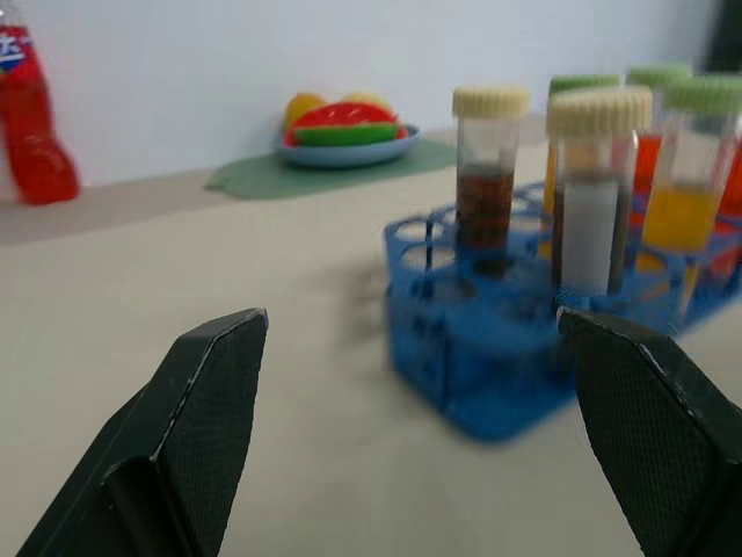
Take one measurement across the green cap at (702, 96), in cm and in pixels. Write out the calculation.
True size ~ 1.6 cm
Opposite edges: (702, 76), (702, 113)
Apparent size = 113 - 76 = 37 px
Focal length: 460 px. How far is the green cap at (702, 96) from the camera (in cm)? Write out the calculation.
Distance = focal length * true size / apparent size = 460 * 1.6 / 37 = 19.9 cm
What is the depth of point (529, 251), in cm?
24.9
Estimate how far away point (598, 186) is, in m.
0.177
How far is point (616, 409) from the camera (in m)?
0.080
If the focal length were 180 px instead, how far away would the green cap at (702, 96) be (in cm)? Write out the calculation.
Distance = focal length * true size / apparent size = 180 * 1.6 / 37 = 7.8 cm
